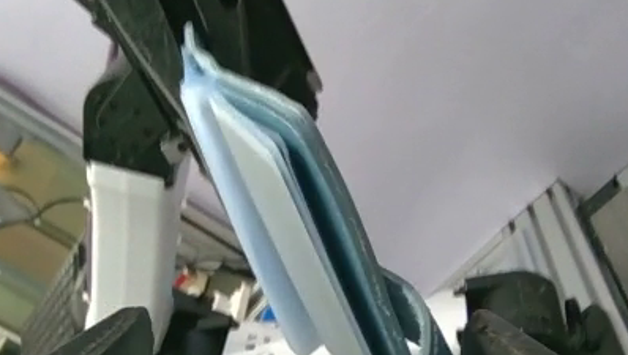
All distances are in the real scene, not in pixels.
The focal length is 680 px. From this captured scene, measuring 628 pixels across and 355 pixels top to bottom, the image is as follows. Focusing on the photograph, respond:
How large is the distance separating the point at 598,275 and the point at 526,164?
18.6cm

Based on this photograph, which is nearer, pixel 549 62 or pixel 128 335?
pixel 128 335

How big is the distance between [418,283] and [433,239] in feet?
0.230

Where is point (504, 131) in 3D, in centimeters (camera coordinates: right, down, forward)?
(21.0, -4.9, 76.2)

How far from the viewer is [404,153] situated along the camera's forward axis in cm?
78.2

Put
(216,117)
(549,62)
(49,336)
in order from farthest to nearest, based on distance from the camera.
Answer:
(49,336) → (549,62) → (216,117)

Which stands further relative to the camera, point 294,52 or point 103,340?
point 294,52

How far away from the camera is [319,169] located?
143 mm

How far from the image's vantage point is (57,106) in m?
0.776

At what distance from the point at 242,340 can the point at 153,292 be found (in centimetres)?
9.2

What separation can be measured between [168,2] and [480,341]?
19.9cm

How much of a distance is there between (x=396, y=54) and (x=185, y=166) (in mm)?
355

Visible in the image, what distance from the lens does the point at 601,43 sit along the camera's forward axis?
70.5 cm

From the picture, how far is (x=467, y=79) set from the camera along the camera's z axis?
2.408ft

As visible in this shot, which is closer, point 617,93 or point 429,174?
point 617,93

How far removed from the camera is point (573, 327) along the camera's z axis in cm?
58.8

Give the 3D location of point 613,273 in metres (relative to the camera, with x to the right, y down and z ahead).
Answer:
(0.277, 0.089, 0.624)

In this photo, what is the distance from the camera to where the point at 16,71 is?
2.491 ft

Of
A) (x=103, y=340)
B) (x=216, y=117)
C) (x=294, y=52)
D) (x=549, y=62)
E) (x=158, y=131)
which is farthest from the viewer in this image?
(x=549, y=62)

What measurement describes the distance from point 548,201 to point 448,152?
127 millimetres

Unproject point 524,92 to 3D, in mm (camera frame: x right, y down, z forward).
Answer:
(224, -89, 736)

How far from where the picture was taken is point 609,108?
739 mm

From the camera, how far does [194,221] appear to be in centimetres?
82.6
